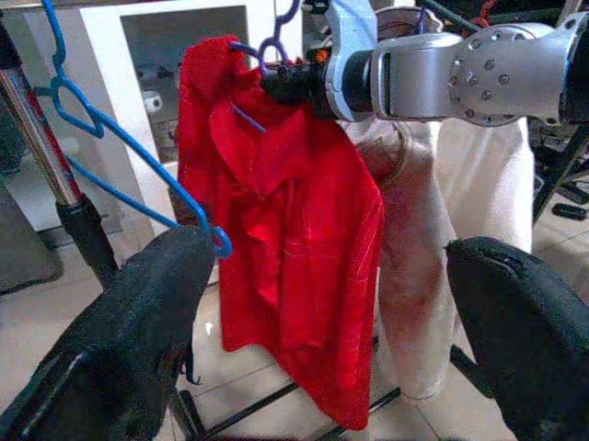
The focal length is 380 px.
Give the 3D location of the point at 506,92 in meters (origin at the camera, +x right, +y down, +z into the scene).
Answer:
(0.120, -0.074, 0.210)

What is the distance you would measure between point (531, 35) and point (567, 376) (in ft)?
0.675

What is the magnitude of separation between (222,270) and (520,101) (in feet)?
1.599

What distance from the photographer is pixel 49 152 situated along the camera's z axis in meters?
0.314

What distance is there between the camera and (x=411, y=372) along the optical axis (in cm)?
56.0

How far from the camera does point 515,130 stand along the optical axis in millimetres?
470

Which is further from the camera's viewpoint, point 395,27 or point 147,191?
point 147,191

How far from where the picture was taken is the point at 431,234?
1.476ft

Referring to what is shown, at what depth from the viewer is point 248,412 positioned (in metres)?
0.841

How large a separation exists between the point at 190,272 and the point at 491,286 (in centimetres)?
6.7

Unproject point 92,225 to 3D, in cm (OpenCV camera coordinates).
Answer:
(-19.9, 0.3, 36.3)

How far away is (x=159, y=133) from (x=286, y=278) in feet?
1.740

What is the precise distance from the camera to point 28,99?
0.289 metres

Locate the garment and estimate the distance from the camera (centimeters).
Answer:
[284, 238], 46.4 centimeters

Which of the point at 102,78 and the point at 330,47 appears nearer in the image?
the point at 330,47

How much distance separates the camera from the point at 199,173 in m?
0.533

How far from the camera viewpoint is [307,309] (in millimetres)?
471

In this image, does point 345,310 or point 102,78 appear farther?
point 102,78
